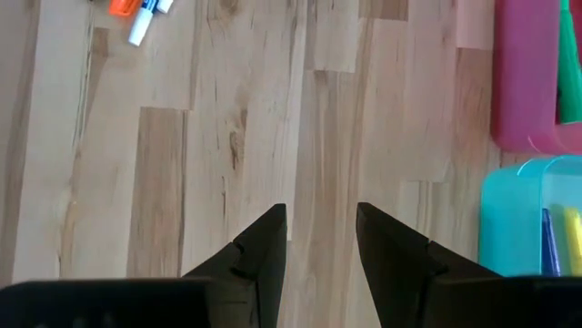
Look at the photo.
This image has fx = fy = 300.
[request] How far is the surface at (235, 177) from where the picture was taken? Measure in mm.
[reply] Roughly 243 millimetres.
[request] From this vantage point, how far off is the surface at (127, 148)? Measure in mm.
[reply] Looks like 240 millimetres.
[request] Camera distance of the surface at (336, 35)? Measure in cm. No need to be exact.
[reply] Its depth is about 25 centimetres.
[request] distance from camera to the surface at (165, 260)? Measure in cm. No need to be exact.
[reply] 24 centimetres from the camera.
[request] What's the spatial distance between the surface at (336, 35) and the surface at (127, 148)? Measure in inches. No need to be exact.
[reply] The distance is about 8 inches.
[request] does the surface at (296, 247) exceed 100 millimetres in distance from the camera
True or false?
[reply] True.
